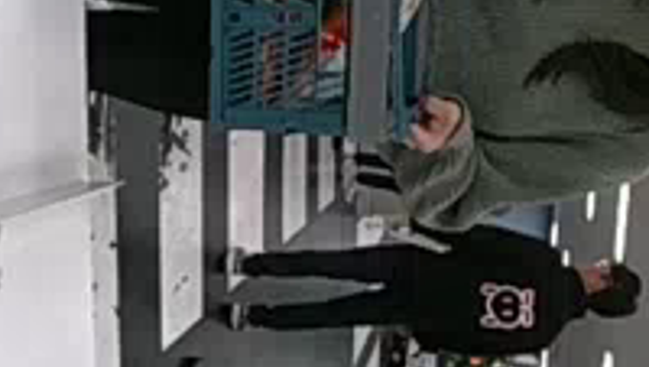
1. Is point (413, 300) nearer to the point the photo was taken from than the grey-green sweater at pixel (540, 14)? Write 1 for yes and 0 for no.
0
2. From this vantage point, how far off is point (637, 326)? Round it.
About 722cm
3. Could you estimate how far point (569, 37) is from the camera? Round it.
About 95cm
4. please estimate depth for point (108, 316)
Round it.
About 220cm
